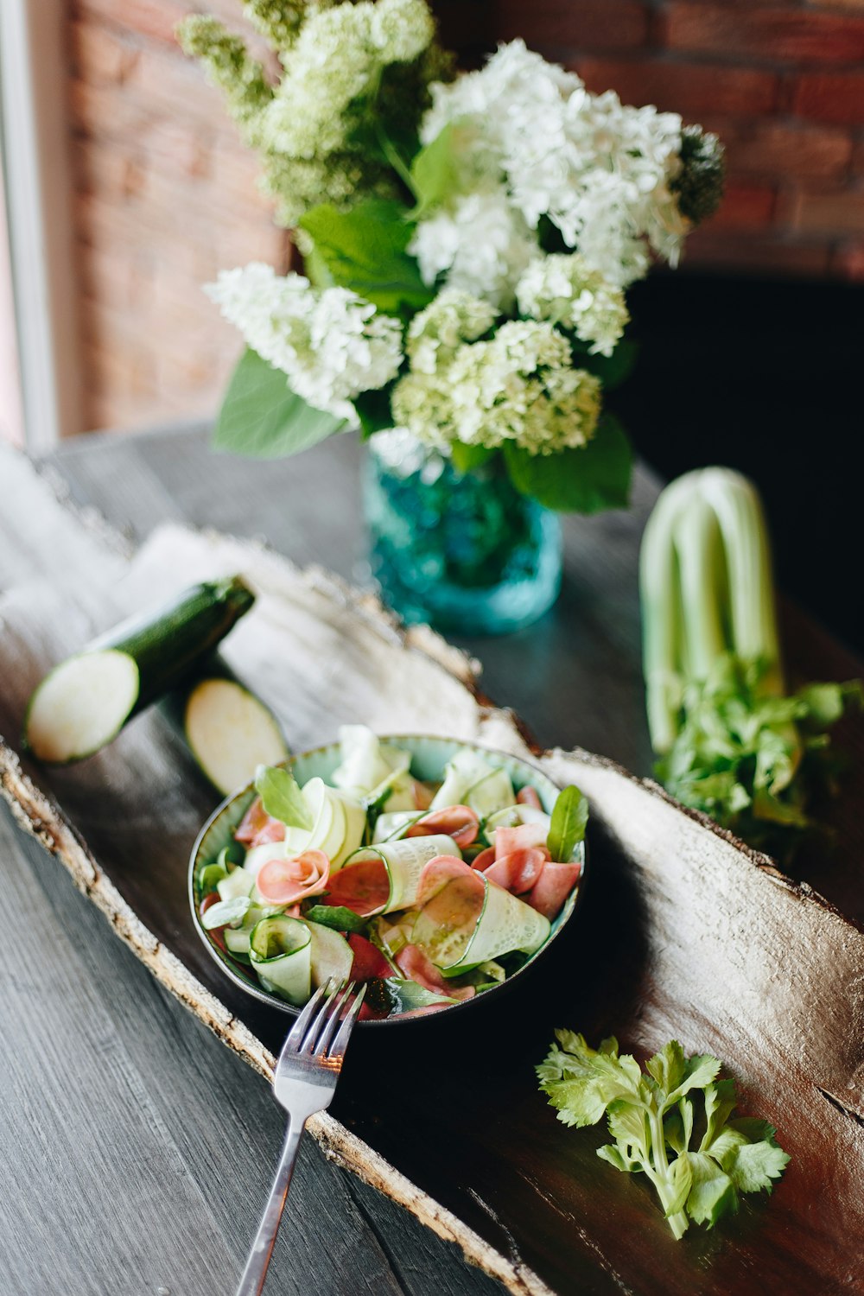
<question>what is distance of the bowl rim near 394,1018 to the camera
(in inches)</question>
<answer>It's about 31.1 in away.</answer>
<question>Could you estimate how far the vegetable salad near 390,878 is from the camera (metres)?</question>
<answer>Its depth is about 0.819 m.</answer>
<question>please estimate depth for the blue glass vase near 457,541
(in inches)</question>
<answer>Close to 43.7 in.</answer>
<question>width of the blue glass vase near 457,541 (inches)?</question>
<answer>4.4 in wide.</answer>
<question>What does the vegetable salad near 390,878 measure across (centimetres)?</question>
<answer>The vegetable salad near 390,878: about 18.8 cm.</answer>
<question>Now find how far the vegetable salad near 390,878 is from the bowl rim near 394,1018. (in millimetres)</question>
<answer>Close to 67 mm.</answer>
